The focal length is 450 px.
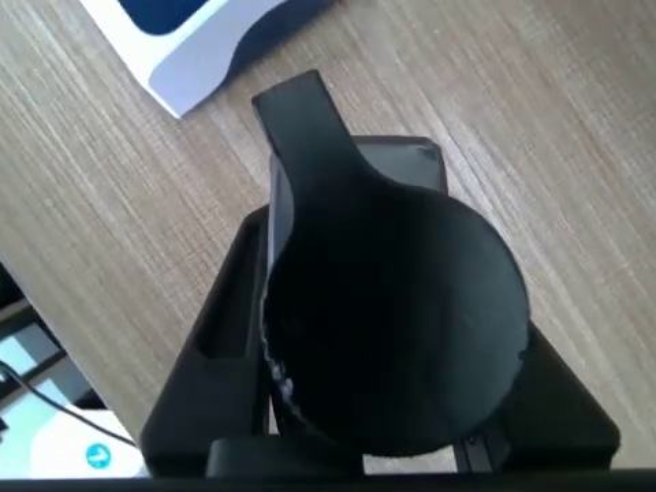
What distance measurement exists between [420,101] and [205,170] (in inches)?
3.88

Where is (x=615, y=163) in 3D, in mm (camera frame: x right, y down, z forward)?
(123, -36, 197)

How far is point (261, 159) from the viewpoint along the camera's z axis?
19.6 centimetres

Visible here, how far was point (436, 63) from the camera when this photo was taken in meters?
0.194

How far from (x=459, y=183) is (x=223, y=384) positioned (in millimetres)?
152

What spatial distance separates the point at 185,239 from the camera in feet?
0.651

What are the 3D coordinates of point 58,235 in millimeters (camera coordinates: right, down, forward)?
(-124, -5, 198)

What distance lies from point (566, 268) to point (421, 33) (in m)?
0.120

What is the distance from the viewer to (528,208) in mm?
198

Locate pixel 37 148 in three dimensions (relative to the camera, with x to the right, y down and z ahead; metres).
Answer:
(-0.132, -0.044, 0.195)

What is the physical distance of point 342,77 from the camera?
0.194 metres

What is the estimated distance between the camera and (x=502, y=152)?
0.196 m

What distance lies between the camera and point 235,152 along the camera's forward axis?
0.641 ft

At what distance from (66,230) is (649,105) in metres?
0.261

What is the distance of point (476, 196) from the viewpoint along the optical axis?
0.198m

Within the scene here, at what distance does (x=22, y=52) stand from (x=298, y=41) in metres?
0.124

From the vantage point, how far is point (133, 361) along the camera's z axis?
20.3 centimetres

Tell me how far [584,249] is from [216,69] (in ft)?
0.577
